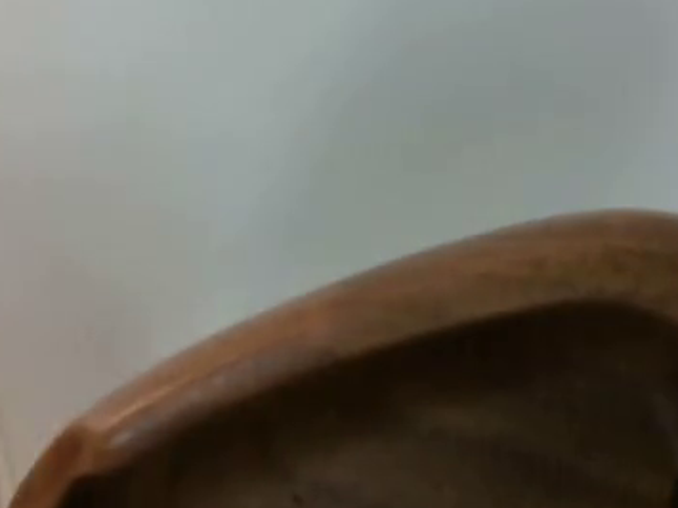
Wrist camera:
<question>From the camera, how far is point [644, 111]? A rough figure will do.</question>
<answer>36 centimetres</answer>
<question>depth from camera for point [228, 86]
A rough figure will do.</question>
<answer>37 centimetres</answer>
<question>How far away from the viewer does point [18, 10] sit? A rough figure will do.</question>
<answer>38 centimetres</answer>
<question>How far would I have to move to get from point [25, 323] to point [228, 86] in a straight line? A rough figure will do.</question>
<answer>10 centimetres</answer>
<question>How far does the camera sit from point [659, 178]? A rough figure will do.</question>
<answer>35 centimetres</answer>
